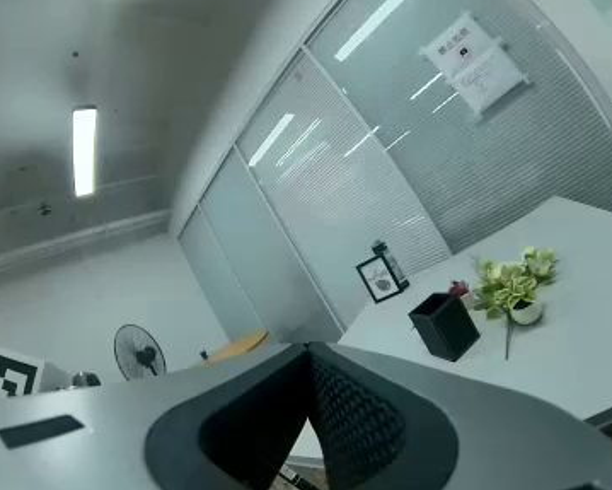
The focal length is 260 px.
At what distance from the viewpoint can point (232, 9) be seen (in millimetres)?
1755

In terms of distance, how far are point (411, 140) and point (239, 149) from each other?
1587 millimetres

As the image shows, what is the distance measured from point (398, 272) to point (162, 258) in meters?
3.653

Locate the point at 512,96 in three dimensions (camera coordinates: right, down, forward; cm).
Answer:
(99.7, -68.9, 91.2)

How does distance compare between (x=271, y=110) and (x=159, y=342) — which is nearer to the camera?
(x=271, y=110)

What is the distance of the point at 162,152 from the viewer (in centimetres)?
332.6

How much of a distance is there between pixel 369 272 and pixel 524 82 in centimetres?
119.7

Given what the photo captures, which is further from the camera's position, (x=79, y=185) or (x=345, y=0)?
(x=79, y=185)

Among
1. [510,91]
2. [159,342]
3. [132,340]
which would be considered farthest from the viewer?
[159,342]

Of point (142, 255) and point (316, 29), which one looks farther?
point (142, 255)

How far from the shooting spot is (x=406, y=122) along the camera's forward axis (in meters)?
1.296

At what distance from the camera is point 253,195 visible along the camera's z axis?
234.1 centimetres

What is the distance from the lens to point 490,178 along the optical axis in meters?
1.125

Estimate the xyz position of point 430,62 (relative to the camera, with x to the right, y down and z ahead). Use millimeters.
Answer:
(666, -956, 1087)

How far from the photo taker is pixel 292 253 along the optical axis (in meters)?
2.239

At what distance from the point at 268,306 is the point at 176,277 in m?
1.831

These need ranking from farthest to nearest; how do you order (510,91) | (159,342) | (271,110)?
(159,342), (271,110), (510,91)

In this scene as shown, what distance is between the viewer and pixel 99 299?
305.3 cm

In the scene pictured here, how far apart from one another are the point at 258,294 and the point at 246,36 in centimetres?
253.8

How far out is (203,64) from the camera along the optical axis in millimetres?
2214

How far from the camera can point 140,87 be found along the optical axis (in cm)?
236.2

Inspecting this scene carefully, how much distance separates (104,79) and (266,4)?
1924 millimetres

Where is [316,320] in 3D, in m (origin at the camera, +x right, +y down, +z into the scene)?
(0.091, 0.685, 2.326)
